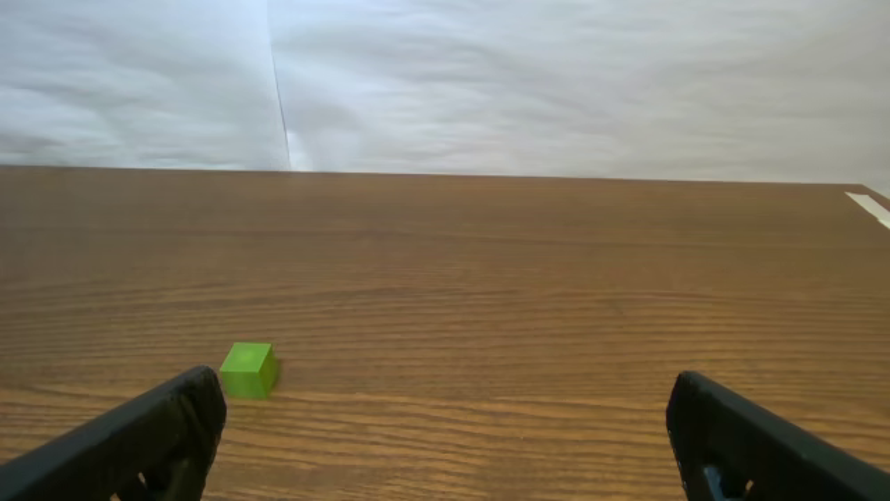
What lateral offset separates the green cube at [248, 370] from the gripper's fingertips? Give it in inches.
5.2 in to the left
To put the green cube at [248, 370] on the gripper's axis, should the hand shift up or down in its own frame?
down
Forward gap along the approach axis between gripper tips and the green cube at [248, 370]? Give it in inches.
around 6.1 in
